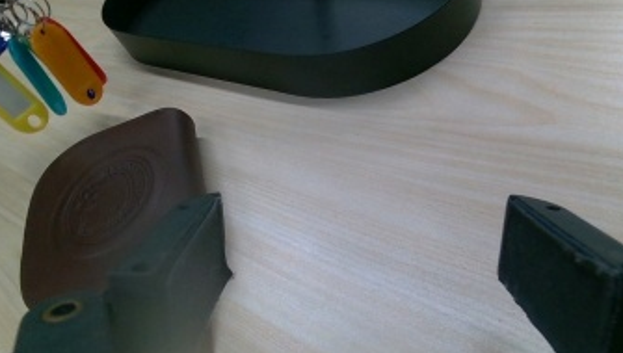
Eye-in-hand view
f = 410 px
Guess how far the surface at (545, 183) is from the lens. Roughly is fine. 155 mm
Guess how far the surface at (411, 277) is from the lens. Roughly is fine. 149 mm
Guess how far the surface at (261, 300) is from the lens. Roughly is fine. 164 mm
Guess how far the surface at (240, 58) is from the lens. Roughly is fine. 234 mm
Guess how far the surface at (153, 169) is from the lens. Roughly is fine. 191 mm
